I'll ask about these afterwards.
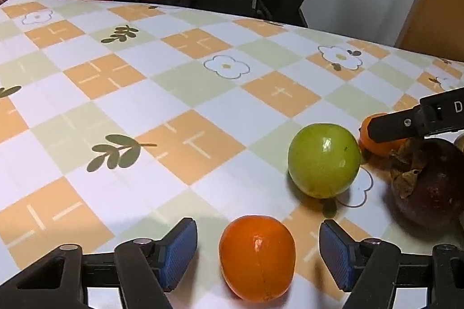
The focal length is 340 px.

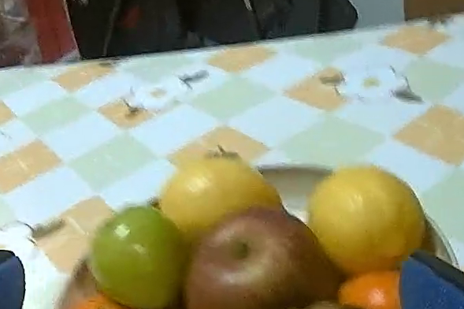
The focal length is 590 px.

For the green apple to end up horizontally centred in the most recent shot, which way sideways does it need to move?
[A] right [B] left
A
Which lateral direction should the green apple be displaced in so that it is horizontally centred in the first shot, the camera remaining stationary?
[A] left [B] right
A
